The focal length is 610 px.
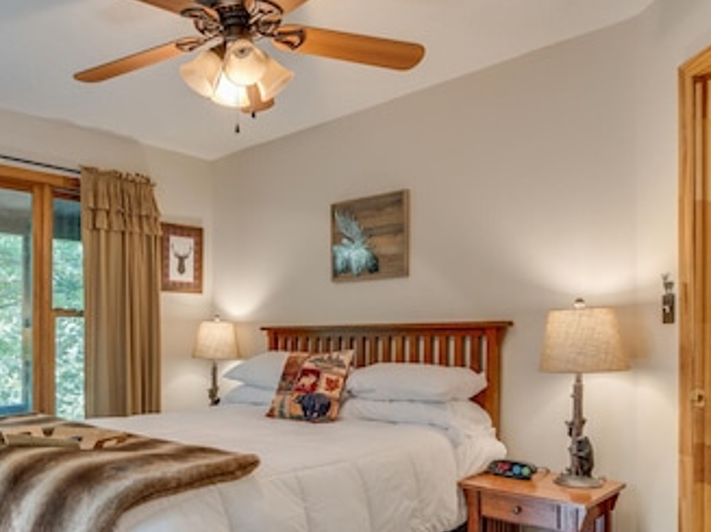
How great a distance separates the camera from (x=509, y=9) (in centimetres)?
296

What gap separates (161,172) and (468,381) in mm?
2798

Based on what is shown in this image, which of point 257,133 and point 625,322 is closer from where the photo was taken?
point 625,322

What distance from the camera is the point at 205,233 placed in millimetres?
4878

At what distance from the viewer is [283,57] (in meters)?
3.23

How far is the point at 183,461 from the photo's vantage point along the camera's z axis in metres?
1.88

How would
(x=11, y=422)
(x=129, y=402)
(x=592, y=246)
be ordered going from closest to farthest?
(x=11, y=422), (x=592, y=246), (x=129, y=402)

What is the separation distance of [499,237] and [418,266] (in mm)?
503

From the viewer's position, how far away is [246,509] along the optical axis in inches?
72.4

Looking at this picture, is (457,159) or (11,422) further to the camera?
(457,159)

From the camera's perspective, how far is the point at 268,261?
4.56m

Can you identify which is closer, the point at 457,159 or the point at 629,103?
the point at 629,103

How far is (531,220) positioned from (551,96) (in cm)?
60

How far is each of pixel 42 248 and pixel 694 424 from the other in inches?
142

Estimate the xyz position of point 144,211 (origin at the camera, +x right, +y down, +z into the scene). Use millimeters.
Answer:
(-1517, -384, 4261)

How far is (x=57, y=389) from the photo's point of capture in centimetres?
376

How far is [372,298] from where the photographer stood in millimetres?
3958

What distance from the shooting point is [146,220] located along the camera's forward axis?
168 inches

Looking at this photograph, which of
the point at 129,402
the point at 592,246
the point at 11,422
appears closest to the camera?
the point at 11,422

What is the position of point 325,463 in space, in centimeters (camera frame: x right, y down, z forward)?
(-12, 74, 224)

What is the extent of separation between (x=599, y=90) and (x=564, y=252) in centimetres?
76

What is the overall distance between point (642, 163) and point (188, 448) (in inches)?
89.7

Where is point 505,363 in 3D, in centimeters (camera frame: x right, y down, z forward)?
(76, 53, 338)
